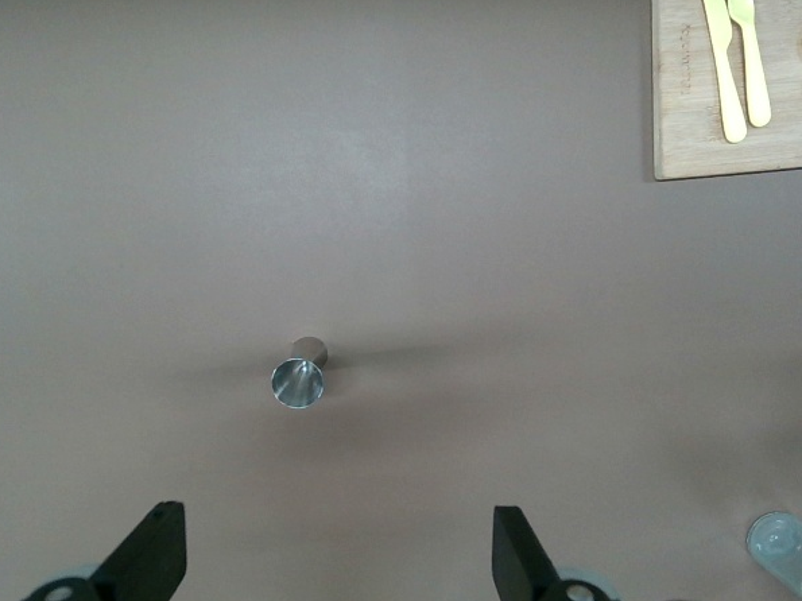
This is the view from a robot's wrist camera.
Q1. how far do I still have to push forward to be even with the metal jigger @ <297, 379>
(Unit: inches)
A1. 12.8

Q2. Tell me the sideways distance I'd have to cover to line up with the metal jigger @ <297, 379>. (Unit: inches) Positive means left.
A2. 2.5

